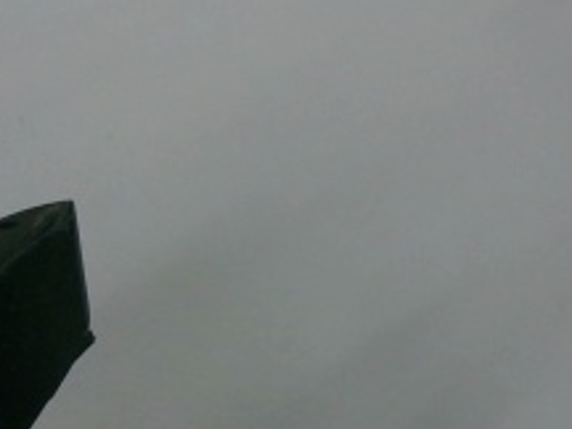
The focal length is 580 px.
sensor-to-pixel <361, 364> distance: 7.5 inches
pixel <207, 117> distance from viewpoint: 10.6 inches
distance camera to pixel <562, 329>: 7.6 inches
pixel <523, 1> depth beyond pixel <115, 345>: 4.2 inches
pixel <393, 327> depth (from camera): 7.8 inches
